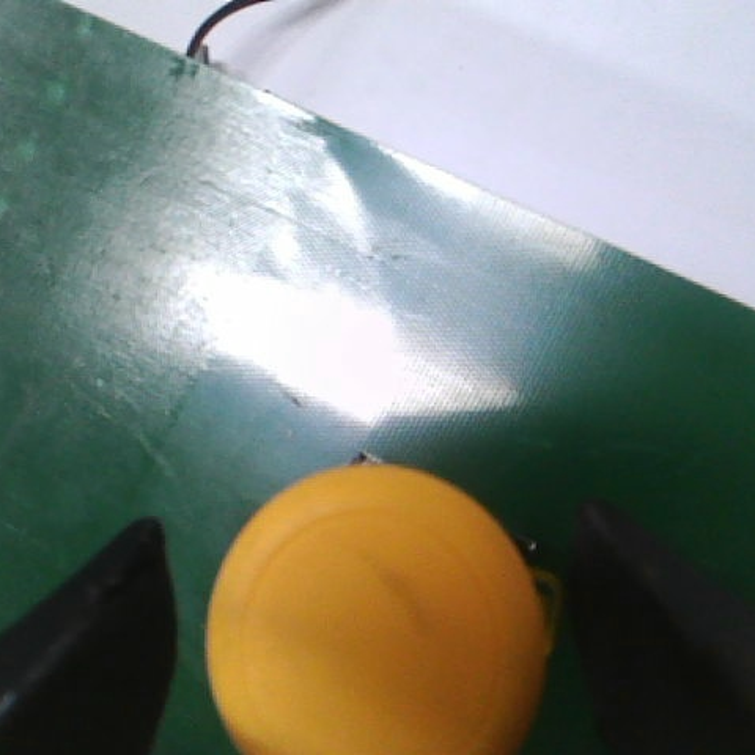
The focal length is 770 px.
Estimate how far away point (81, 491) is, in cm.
16.7
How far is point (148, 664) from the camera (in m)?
0.107
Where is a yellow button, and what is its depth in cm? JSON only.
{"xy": [375, 628], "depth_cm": 8.7}
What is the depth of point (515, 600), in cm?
9.1
